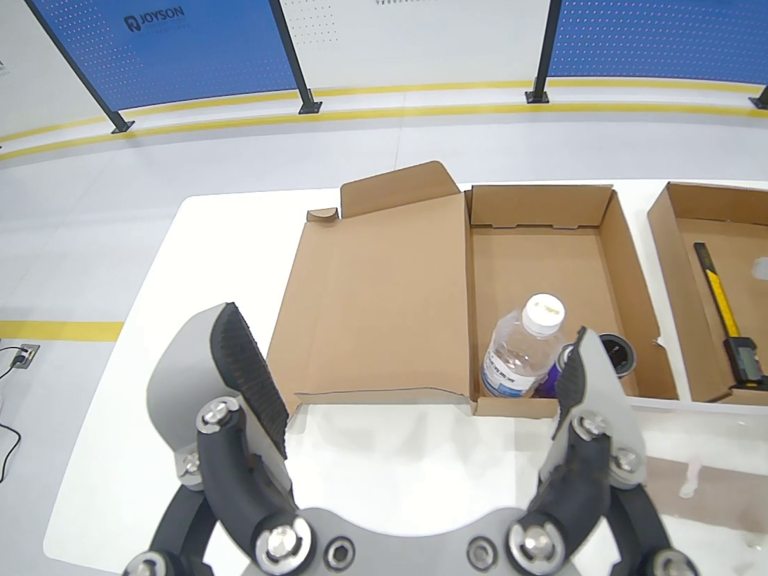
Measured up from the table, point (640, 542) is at 13 in.
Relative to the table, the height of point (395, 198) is 2 in.
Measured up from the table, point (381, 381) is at 2 in.
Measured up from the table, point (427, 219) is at 2 in.
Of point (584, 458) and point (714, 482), point (584, 458) is higher.
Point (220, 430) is 13 in above the table.
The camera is 16 in above the table.
